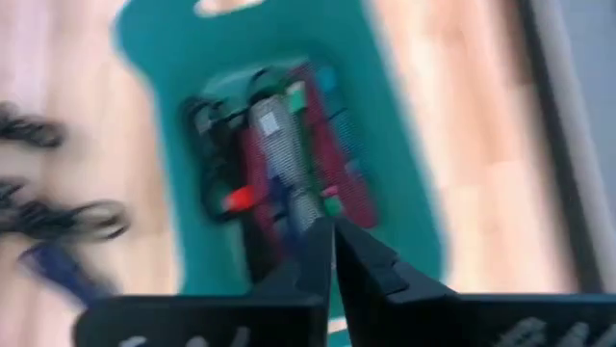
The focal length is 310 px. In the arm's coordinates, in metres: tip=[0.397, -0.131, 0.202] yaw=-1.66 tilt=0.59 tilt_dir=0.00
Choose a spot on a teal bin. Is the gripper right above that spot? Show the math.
Teal bin: at (185, 47)
Spot straight below the gripper: (328, 241)
Gap right in the picture ≈ -0.126 m
Gap up in the picture ≈ 0.166 m
Picture right, in the arm's axes = (cos(yaw), sin(yaw)) = (cos(-1.66), sin(-1.66)) = (-0.089, -0.996)
Picture up, in the arm's axes = (-sin(yaw), cos(yaw)) = (0.996, -0.089)
Move = gap right × picture right + gap up × picture up = -0.126 × (-0.089, -0.996) + 0.166 × (0.996, -0.089) = (0.177, 0.111) m
Goal = tip + move = (0.397, -0.131) + (0.177, 0.111) = (0.574, -0.020) m
Length of the move = √(0.177² + 0.111²) = 0.209 m
Lined up (within 0.02 m)? 0.209 ≥ 0.02, so no
